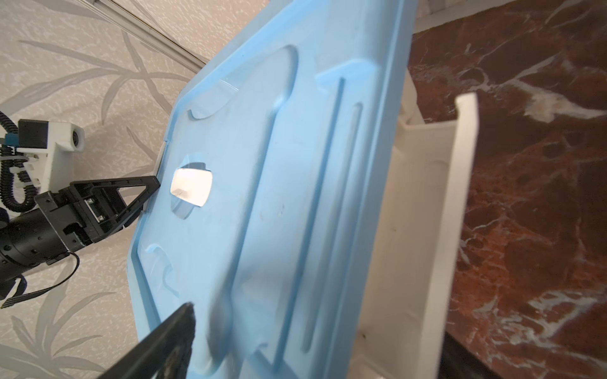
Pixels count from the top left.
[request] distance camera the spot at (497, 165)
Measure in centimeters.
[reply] 17.8 centimeters
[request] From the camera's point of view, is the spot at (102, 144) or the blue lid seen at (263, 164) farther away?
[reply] the spot at (102, 144)
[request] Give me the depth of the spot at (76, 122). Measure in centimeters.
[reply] 51.8 centimeters
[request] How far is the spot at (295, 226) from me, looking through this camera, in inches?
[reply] 3.4 inches
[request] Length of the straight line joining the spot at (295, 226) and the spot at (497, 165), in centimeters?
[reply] 19.5 centimeters
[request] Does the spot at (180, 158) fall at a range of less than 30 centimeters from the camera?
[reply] yes
